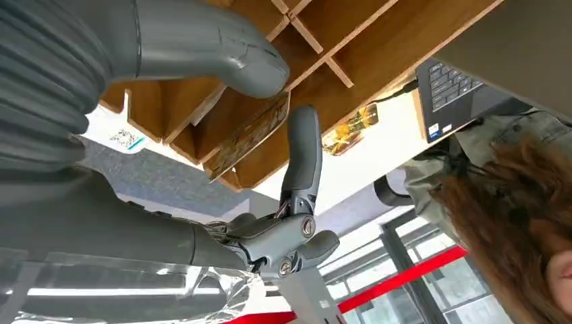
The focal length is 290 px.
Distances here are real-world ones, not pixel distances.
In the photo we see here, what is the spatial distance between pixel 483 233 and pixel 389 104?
0.394 meters

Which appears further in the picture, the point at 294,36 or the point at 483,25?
the point at 483,25

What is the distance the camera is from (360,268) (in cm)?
359.9

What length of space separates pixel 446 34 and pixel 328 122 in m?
0.074

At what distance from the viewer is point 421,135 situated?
51.8cm

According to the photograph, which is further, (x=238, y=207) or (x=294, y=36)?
(x=238, y=207)

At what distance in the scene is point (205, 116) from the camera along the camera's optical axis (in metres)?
0.197

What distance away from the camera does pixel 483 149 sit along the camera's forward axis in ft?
2.241

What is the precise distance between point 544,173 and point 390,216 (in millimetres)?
2896

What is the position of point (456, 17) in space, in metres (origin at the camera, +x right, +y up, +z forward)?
(0.085, 0.074, 0.144)

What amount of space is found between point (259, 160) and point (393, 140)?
0.366 meters

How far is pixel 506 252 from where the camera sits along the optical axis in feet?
1.825

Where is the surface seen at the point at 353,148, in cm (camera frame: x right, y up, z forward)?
(10.9, 2.6, 47.6)

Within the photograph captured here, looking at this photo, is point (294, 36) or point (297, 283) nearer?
point (294, 36)

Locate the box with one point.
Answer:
[351,41]

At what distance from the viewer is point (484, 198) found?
66.9 cm

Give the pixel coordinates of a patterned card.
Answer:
(245, 138)

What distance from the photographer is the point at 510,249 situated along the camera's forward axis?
1.824ft

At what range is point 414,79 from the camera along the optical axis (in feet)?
1.250
